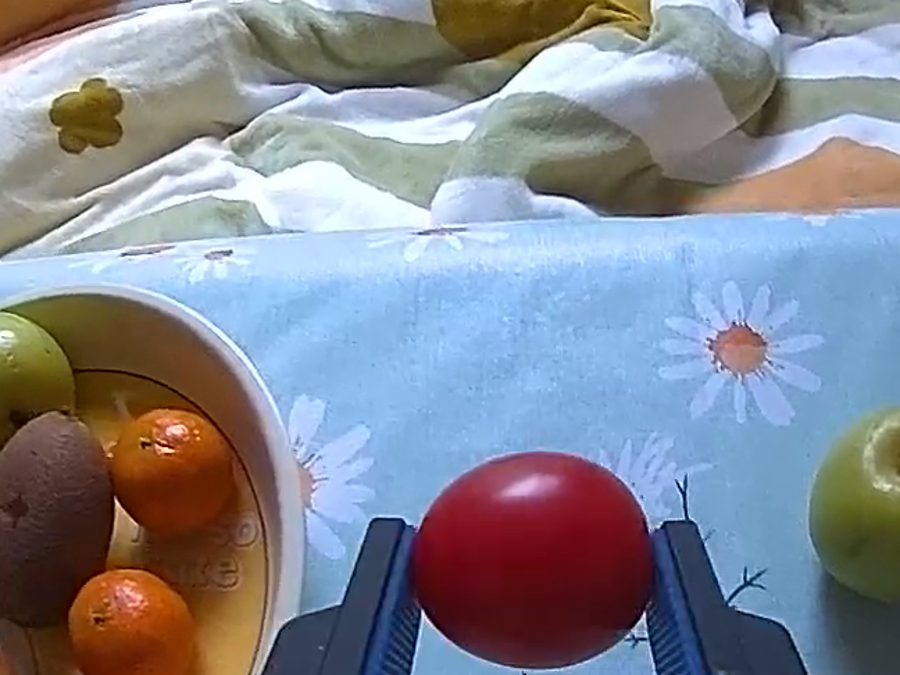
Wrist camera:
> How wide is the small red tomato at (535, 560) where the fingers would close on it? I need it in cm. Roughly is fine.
3
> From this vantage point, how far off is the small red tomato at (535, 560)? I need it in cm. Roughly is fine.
10
